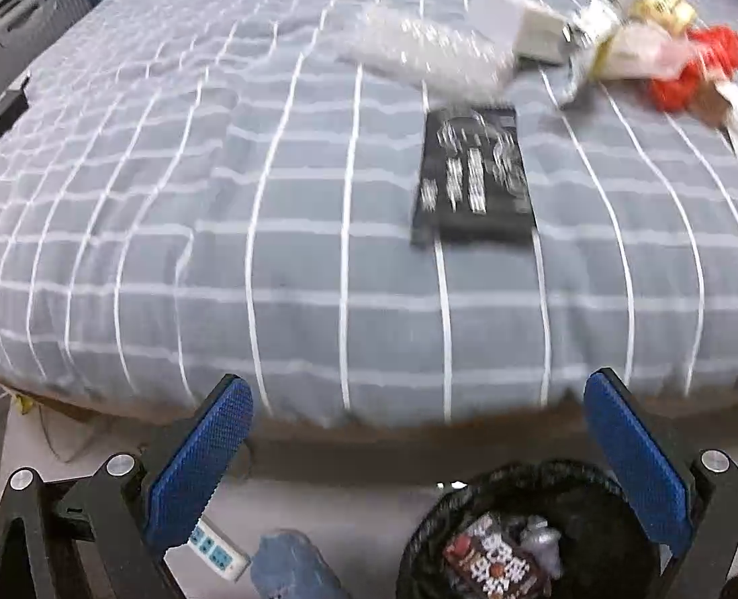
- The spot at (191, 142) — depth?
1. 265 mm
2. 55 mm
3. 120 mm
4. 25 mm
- 1.
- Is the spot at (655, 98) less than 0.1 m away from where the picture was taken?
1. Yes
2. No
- 2.
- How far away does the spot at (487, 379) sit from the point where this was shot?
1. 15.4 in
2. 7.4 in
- 2.
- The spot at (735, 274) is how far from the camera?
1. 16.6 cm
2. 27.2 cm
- 1.
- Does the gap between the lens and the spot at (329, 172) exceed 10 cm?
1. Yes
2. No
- 1.
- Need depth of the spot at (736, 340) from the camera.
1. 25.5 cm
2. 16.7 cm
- 2.
